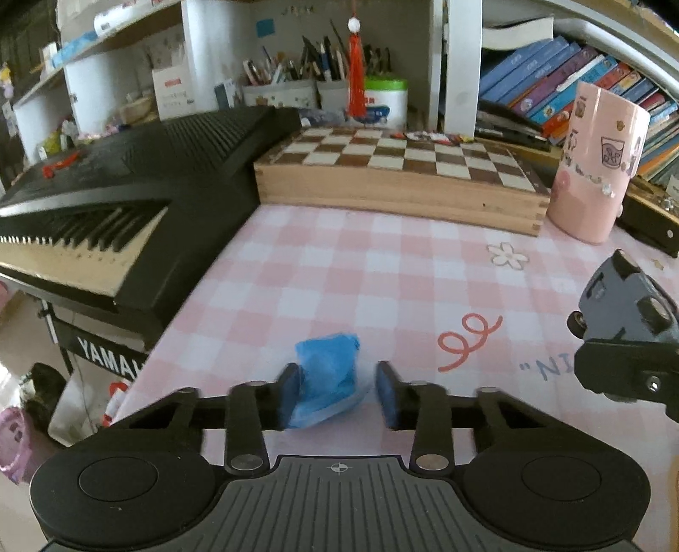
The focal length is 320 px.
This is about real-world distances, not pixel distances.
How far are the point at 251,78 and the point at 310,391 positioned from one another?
57.1 cm

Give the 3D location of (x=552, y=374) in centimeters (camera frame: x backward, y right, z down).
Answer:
(-16.3, 13.3, 5.1)

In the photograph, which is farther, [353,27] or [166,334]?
[353,27]

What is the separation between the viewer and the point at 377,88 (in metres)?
0.386

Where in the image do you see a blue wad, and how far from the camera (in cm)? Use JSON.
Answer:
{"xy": [327, 378], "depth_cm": 13.8}

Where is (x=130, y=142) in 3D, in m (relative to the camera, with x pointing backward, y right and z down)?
(-0.408, -0.360, -0.256)

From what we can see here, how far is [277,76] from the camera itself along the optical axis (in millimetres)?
457

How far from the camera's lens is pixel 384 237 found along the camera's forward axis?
0.266 meters

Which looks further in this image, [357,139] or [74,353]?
[74,353]

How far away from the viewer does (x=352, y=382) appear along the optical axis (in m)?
0.137

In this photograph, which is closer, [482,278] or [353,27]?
[482,278]

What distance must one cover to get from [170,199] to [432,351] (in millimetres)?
289

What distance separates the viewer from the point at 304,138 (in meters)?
0.341

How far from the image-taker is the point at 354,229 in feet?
0.905

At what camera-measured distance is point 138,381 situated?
17.0cm

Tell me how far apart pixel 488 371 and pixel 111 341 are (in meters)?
0.848

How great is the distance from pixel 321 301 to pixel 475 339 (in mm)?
105

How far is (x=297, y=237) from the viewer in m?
0.270
